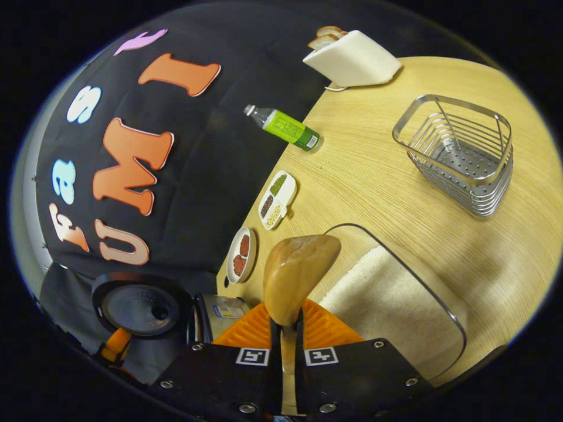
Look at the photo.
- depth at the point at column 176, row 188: 61.8 centimeters
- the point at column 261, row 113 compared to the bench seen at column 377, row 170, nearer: the bench seen at column 377, row 170
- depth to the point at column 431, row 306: 11.9 centimeters
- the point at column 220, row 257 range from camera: 86.5 centimeters
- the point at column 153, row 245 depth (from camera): 70.4 centimeters
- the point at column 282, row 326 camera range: 9.4 centimeters
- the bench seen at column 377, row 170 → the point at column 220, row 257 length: 82.2 centimeters
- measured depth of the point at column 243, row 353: 6.0 centimeters
